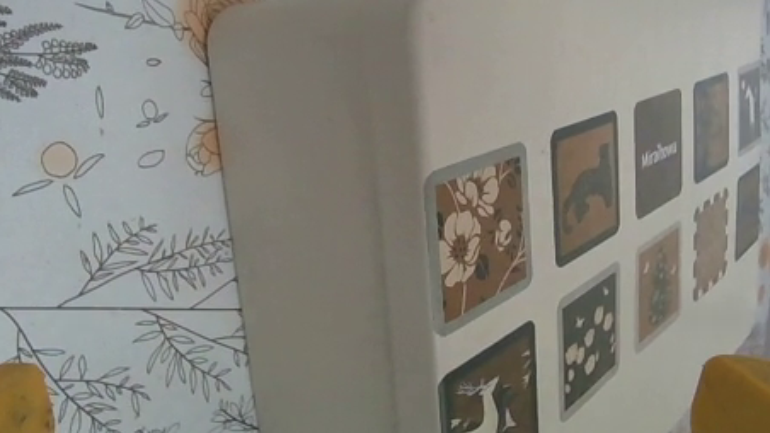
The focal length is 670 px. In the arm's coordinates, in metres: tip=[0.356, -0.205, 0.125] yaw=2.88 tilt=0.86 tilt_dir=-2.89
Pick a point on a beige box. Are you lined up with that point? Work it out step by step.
Beige box: at (488, 169)
Going straight down, the gripper lands at: (59, 264)
Error right in the picture ~ 0.070 m
Error up in the picture ~ 0.024 m
Picture right, in the arm's axes = (cos(yaw), sin(yaw)) = (cos(2.88), sin(2.88)) = (-0.966, 0.259)
Picture up, in the arm's axes = (-sin(yaw), cos(yaw)) = (-0.259, -0.966)
Move = error right * picture right + error up * picture up = 0.070 * (-0.966, 0.259) + 0.024 * (-0.259, -0.966) = (-0.074, -0.005) m
Goal = tip + move = (0.356, -0.205) + (-0.074, -0.005) = (0.282, -0.210) m
Length of the move = sqrt((-0.074)**2 + (-0.005)**2) = 0.074 m
Lined up (within 0.02 m)? 0.074 >= 0.02, so no
